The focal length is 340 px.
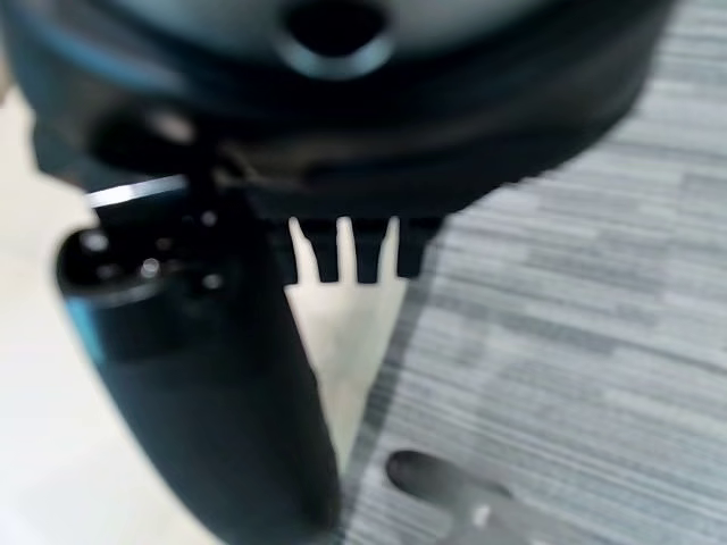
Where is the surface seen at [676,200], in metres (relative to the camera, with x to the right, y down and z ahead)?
(0.515, -0.137, 0.560)

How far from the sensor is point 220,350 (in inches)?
2.81

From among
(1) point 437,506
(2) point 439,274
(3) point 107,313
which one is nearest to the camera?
(3) point 107,313

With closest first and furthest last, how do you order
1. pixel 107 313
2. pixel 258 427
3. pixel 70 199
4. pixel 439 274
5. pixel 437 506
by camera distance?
1. pixel 107 313
2. pixel 258 427
3. pixel 70 199
4. pixel 437 506
5. pixel 439 274

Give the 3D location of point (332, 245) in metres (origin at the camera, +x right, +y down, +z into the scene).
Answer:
(-0.010, -0.012, 0.107)

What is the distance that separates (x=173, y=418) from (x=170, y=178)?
0.052m

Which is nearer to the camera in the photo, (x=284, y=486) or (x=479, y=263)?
(x=284, y=486)

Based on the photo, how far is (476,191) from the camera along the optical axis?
0.068 metres

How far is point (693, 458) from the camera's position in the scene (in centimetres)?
46.1

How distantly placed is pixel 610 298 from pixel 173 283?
0.643 meters

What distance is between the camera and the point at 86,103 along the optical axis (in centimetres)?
4.6

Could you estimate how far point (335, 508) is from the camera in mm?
117

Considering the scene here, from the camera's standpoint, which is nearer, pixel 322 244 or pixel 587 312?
pixel 322 244

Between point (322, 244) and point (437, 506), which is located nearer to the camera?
point (322, 244)

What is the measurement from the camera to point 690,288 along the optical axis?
520 millimetres

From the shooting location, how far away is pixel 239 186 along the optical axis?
0.062 m

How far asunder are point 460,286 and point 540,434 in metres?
0.257

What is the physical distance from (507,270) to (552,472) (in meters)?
0.314

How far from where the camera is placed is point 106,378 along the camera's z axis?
69 millimetres

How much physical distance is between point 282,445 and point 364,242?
0.205ft

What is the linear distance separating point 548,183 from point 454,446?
485 millimetres

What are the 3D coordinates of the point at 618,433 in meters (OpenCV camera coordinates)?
(0.367, 0.214, 0.491)

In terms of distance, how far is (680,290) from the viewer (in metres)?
0.523
